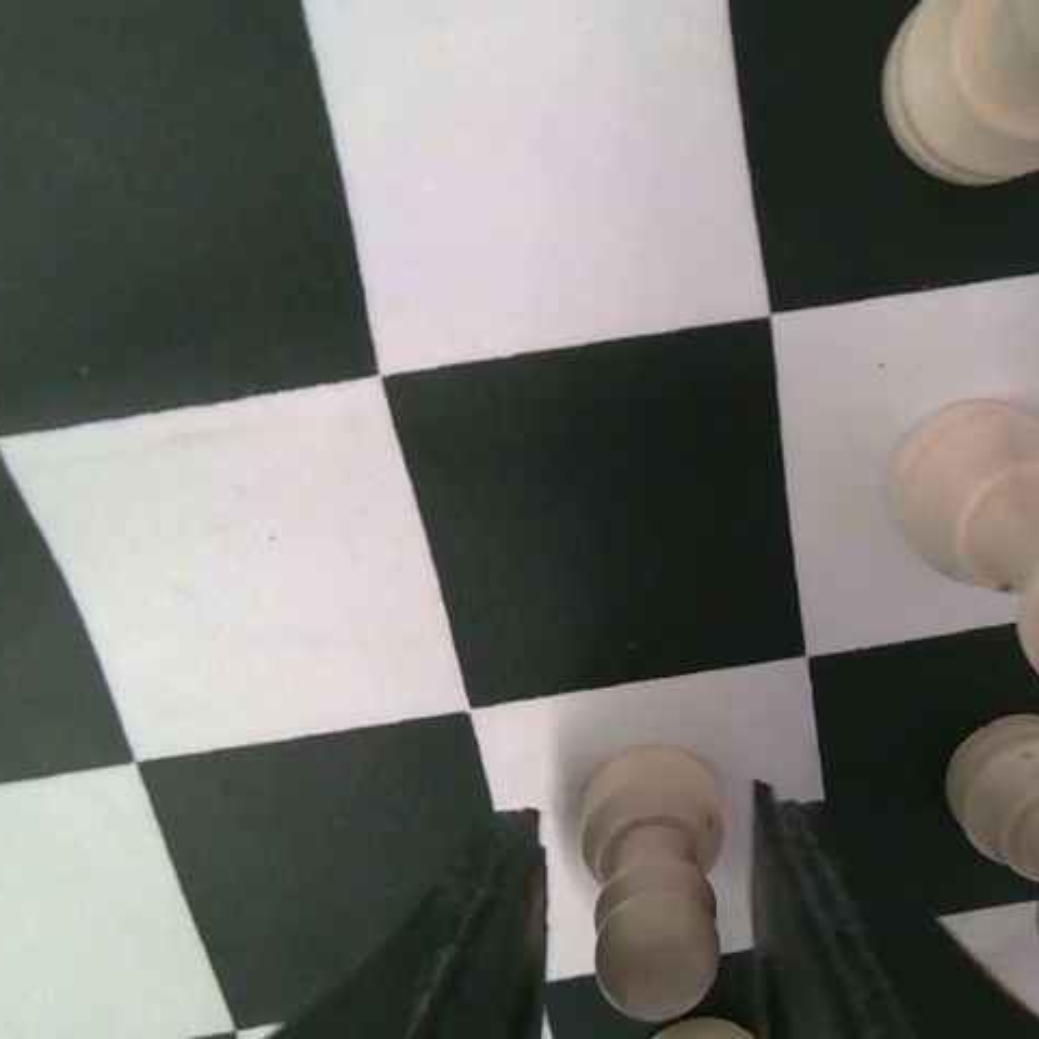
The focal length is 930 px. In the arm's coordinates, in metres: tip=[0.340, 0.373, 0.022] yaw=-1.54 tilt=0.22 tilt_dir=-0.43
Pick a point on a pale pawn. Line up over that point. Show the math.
Pale pawn: at (654, 866)
Going straight down, the gripper lands at: (668, 858)
Gap right in the picture ~ -0.002 m
Gap up in the picture ~ 0.002 m
Picture right, in the arm's axes = (cos(yaw), sin(yaw)) = (cos(-1.54), sin(-1.54)) = (0.031, -1.000)
Picture up, in the arm's axes = (-sin(yaw), cos(yaw)) = (1.000, 0.031)
Move = gap right * picture right + gap up * picture up = -0.002 * (0.031, -1.000) + 0.002 * (1.000, 0.031) = (0.002, 0.002) m
New position = tip + move = (0.340, 0.373) + (0.002, 0.002) = (0.342, 0.375) m
Length of the move = sqrt(0.002**2 + 0.002**2) = 0.003 m
Lined up before the move (within 0.02 m)? 0.003 < 0.02, so yes
